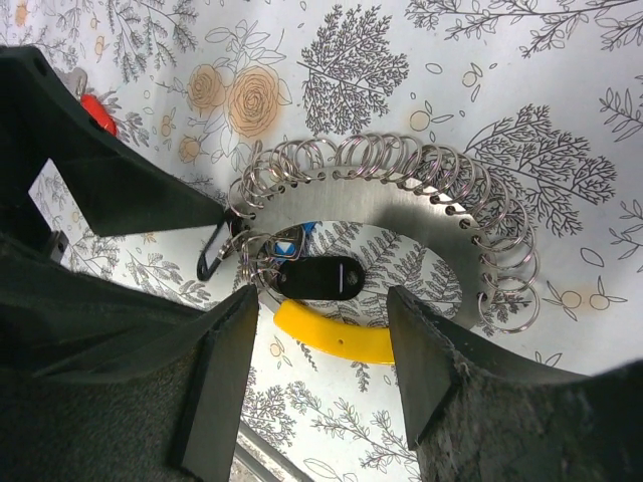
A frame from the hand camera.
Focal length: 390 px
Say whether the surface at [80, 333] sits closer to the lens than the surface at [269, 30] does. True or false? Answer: True
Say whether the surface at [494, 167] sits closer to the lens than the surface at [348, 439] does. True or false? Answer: True
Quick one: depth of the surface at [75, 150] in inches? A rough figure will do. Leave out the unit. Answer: 8
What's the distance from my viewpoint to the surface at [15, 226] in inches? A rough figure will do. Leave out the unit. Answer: 7
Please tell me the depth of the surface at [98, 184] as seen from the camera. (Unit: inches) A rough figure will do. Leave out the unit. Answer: 8
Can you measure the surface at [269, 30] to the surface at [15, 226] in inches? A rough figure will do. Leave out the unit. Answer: 6
